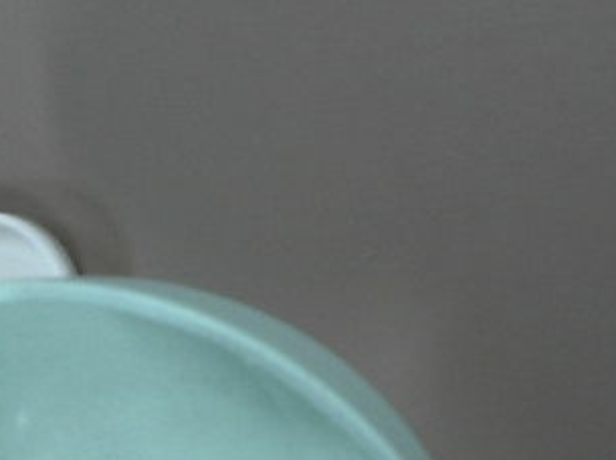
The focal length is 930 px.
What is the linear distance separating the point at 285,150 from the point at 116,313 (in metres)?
0.122

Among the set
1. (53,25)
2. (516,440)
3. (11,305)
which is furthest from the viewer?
(53,25)

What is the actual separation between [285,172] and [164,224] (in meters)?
0.050

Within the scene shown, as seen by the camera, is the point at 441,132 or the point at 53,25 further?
the point at 53,25

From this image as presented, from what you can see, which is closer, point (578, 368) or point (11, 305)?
point (11, 305)

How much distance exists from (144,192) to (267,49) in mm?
68

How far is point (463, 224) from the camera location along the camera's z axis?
291 millimetres

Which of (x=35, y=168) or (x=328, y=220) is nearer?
(x=328, y=220)

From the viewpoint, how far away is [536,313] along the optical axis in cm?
28.6

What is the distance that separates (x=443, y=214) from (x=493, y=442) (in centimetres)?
7.4

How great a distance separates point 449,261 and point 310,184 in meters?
0.053

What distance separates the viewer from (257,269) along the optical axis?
0.322m

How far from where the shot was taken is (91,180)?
0.343m

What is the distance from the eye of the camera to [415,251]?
299mm

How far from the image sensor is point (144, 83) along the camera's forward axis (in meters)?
0.329

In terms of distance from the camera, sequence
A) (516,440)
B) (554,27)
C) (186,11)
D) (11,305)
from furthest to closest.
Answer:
(186,11)
(516,440)
(554,27)
(11,305)

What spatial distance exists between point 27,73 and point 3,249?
2.57 inches

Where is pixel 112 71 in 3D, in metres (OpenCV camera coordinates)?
(-0.068, -0.056, 0.334)

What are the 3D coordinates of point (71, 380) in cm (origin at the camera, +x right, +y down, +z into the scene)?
(-5.0, 3.2, 20.7)

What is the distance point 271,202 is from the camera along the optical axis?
31.6 centimetres

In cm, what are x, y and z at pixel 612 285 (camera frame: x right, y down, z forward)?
(9.2, 1.7, 27.5)

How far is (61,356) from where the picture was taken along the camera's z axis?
20.5cm

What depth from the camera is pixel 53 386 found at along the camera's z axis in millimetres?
207
